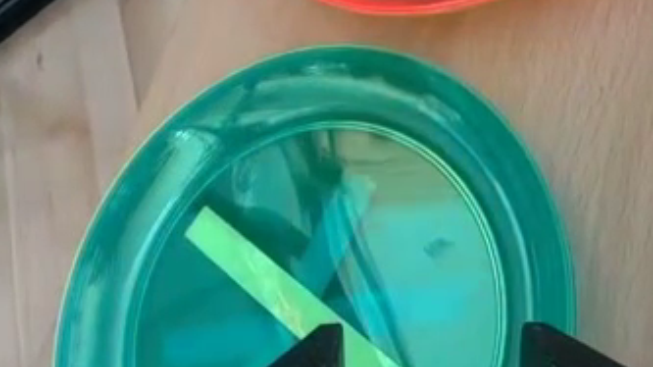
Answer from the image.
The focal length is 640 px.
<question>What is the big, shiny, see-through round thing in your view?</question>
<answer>A plastic plate</answer>
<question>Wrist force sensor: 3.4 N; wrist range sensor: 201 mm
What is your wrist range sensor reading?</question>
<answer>My wrist range sensor reads 201 mm.</answer>
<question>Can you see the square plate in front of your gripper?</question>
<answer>The plate in front of my gripper is round, not square.</answer>
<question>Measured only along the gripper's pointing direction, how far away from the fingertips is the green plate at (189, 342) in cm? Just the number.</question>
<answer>7.5</answer>
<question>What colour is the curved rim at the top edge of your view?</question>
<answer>Bright red-orange</answer>
